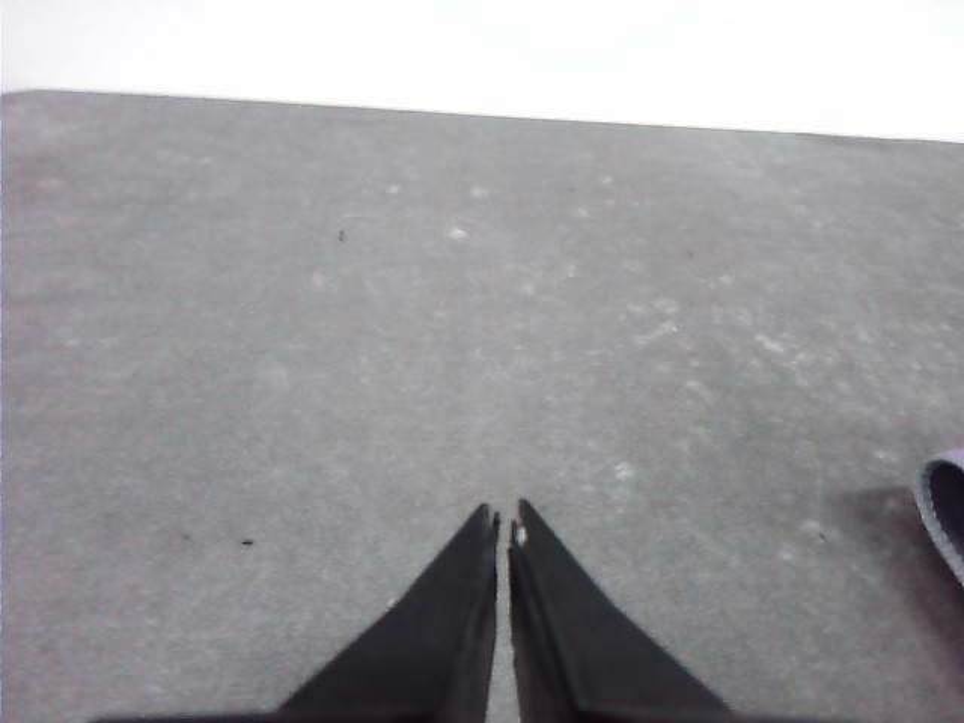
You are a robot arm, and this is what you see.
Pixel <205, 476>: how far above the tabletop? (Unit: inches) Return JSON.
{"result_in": 0.0}
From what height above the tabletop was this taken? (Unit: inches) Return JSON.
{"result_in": 8.2}
